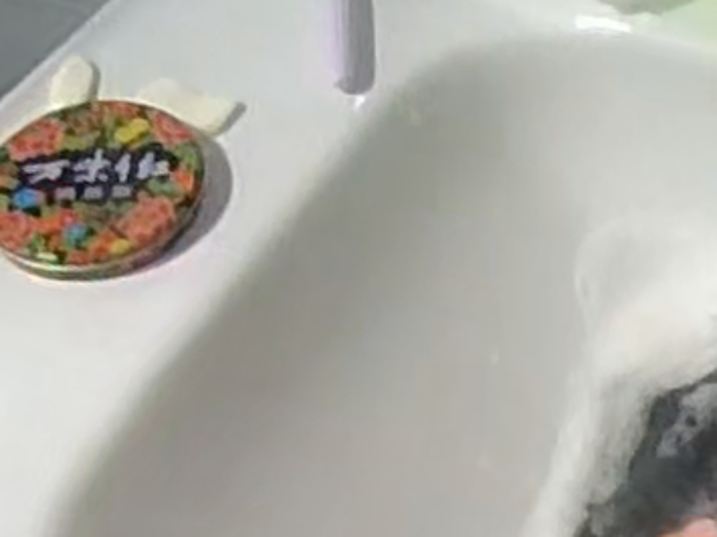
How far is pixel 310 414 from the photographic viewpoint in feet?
1.548

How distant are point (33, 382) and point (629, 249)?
236mm

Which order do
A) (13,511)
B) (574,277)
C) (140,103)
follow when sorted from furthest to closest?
1. (574,277)
2. (140,103)
3. (13,511)

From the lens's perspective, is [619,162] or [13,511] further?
[619,162]

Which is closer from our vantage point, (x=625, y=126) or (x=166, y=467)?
(x=166, y=467)

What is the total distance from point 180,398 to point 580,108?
7.83 inches

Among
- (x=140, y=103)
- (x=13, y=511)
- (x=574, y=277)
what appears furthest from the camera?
(x=574, y=277)

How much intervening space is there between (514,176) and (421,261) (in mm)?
55

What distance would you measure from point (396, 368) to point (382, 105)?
9.8 centimetres

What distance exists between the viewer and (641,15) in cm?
50.8

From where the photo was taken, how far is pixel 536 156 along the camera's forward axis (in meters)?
0.529

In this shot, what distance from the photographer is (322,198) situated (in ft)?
1.585

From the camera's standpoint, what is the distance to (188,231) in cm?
46.6

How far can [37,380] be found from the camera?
0.447m

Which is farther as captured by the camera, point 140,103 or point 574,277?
point 574,277

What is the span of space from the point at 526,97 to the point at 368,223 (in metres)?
0.085

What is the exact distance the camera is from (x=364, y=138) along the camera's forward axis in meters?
0.493

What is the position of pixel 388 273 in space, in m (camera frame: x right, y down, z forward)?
(0.012, 0.002, 0.500)

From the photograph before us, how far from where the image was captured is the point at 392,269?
50.1 cm

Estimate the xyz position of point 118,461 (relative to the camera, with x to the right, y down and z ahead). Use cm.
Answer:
(-6.9, 5.6, 41.3)

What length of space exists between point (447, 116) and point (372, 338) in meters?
0.091

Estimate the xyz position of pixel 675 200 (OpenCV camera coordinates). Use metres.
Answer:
(0.130, -0.027, 0.532)

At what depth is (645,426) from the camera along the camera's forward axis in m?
0.491
